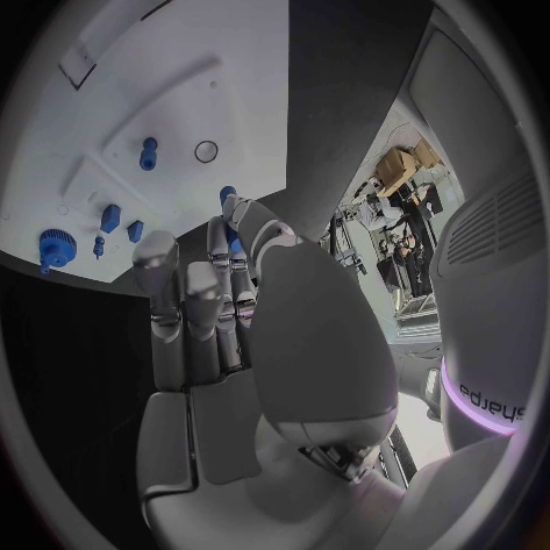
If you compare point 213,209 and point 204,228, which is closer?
point 213,209

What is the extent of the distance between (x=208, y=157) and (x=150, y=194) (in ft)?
0.23

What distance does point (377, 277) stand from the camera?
106.84 inches

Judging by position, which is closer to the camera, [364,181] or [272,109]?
[272,109]

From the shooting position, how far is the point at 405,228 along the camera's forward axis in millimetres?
1880

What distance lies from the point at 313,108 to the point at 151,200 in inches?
7.43

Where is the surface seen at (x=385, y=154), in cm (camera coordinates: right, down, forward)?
(132.2, -115.3, 138.0)

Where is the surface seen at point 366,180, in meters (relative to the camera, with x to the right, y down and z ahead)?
(1.295, -1.059, 1.828)

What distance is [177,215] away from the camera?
0.17 metres

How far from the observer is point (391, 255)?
2.26 meters

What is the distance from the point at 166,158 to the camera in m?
0.10

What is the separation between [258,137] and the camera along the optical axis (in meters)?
0.13

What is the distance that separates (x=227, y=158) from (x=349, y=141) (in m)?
0.17

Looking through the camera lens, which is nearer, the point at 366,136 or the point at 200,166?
the point at 200,166

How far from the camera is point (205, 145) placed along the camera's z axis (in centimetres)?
11.3

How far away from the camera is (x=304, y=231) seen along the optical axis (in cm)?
42.5

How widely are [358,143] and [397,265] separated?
112.70 inches
